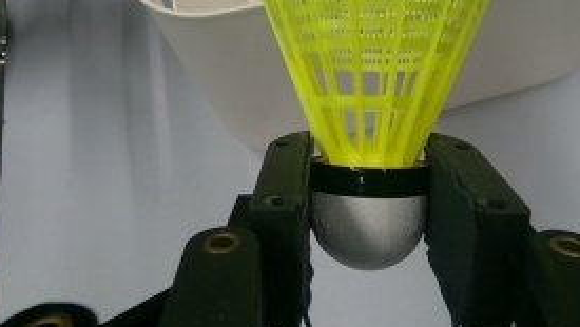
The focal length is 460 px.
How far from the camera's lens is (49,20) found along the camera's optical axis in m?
0.374

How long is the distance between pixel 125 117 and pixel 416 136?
0.281 metres

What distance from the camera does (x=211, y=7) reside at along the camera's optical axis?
31.0 centimetres

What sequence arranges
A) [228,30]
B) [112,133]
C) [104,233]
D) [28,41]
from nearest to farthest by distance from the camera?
[228,30]
[104,233]
[112,133]
[28,41]

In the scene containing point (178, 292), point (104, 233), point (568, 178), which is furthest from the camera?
point (104, 233)

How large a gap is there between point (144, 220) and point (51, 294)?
0.220ft

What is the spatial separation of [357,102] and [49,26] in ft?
1.196

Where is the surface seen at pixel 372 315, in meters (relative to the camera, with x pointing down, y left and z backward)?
(0.085, -0.046, -0.259)

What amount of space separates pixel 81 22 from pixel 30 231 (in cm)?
16.7

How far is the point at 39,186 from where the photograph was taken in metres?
0.319

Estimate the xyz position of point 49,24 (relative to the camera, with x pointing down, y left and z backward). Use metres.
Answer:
(-0.112, 0.192, -0.373)

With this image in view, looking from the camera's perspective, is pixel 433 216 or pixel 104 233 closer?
pixel 433 216

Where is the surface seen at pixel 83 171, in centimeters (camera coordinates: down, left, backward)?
(0.5, 13.8, -31.9)

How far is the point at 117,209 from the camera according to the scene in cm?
30.5

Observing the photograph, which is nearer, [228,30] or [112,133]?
[228,30]

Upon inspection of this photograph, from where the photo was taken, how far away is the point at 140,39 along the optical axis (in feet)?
1.167

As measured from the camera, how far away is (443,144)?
9.5 cm

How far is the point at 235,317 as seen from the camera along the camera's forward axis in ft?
0.185

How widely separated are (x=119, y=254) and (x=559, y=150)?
0.284 metres

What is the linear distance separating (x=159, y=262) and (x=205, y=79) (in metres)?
0.131

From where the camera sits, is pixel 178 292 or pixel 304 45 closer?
pixel 178 292

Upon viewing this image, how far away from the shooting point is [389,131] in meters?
0.088

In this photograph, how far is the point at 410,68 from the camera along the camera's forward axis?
83mm
